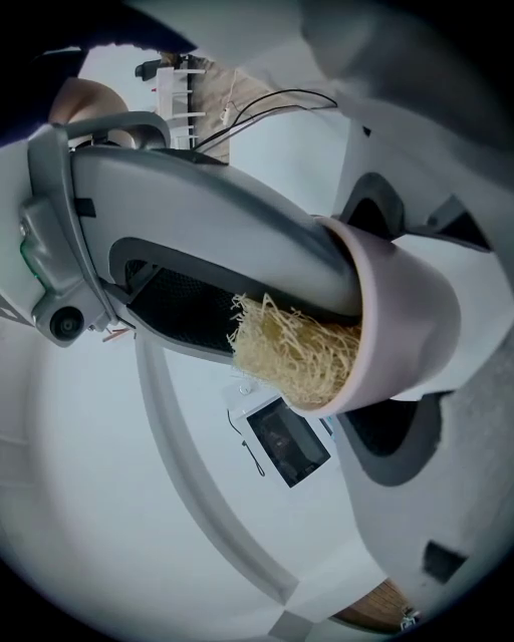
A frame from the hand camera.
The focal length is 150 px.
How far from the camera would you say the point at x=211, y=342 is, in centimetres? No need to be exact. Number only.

10

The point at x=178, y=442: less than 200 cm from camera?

yep

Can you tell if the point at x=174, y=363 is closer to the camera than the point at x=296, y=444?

nope

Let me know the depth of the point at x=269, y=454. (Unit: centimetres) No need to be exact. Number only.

36

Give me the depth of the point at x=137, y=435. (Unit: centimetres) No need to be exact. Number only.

58

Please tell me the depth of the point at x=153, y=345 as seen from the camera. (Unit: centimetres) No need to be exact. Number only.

103

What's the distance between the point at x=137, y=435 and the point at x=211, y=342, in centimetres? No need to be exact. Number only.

99

